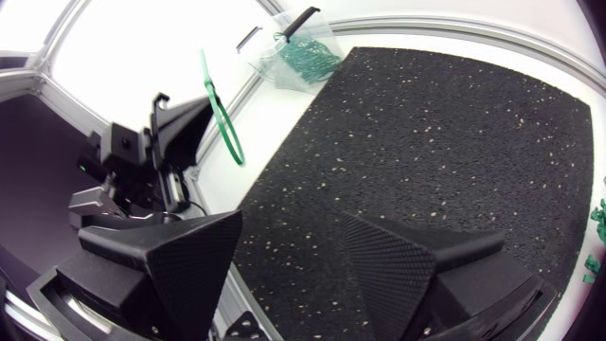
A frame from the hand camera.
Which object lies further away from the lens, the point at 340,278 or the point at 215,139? point at 215,139
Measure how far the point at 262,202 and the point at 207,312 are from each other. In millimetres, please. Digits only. 366
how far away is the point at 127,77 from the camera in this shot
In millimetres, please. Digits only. 519
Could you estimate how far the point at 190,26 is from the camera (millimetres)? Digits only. 577
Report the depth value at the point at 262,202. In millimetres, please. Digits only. 433
